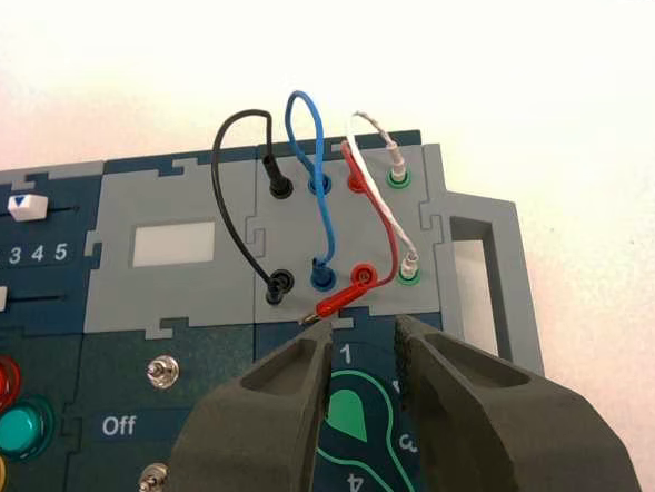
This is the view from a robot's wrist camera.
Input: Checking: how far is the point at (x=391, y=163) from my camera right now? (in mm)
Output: 275 mm.
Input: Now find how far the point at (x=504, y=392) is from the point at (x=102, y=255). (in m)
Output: 0.257 m.
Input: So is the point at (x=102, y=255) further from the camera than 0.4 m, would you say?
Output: No.
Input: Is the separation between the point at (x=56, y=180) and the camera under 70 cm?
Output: Yes.
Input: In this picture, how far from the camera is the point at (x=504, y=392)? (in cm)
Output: 8.5 cm.
